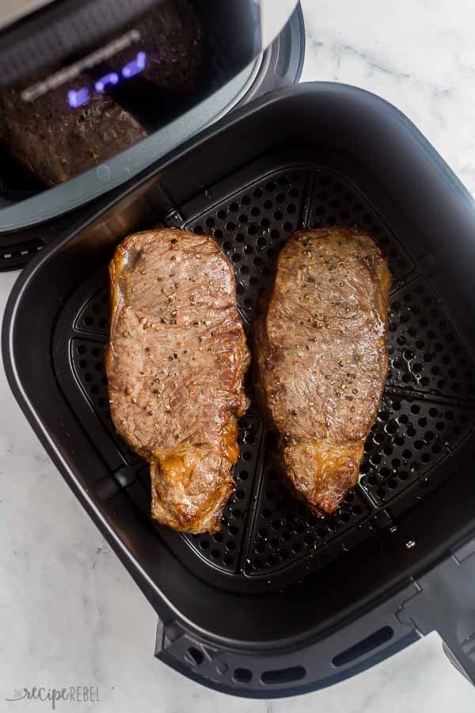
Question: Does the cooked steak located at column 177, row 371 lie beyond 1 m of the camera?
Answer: nope

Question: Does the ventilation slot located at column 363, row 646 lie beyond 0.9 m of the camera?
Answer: nope

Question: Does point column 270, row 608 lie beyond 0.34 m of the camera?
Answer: yep

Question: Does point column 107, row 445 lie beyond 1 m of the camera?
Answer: nope

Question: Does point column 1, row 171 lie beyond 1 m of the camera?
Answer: nope

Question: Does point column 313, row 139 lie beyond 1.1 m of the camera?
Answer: nope

